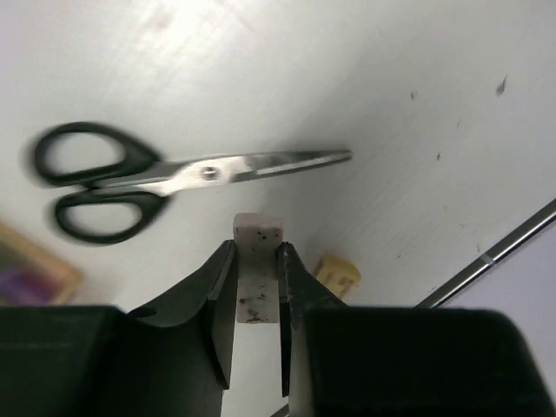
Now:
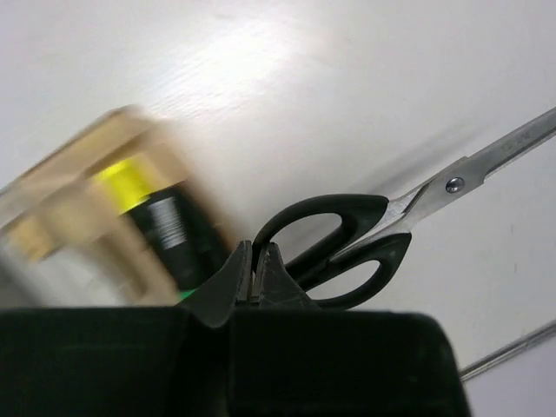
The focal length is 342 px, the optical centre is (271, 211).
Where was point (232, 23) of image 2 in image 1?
out of view
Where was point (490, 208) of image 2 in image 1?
[359, 65]
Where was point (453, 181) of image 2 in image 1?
moved
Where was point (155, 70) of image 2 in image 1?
out of view
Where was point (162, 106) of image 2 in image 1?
out of view
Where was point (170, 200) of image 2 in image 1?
out of view
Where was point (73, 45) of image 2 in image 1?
out of view
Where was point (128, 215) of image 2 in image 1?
out of view
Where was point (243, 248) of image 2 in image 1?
on the gripper
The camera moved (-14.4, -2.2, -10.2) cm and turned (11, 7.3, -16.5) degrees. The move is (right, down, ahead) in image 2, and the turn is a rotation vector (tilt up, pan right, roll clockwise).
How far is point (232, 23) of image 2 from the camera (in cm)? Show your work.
In image 1: out of view, so can't triangulate
Depth by eye ~ 23.5 cm
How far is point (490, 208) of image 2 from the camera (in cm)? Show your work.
In image 1: (359, 65)
Lens distortion: small
Without the rotation = (359, 65) rotated by (-11, -7.3, 16.5) degrees = (336, 162)
Disparity in x = 336 - 490 = -154 px
Pixels from centre = 336 - 271 = 65 px
Depth = (focal length * move right - pixels from centre * move ahead) / disparity = (342 * (-14.4) - 65 * (-10.2)) / (-154) = (-4924.8 - (-663)) / (-154) = -4261.8 / (-154) = 27.7 cm
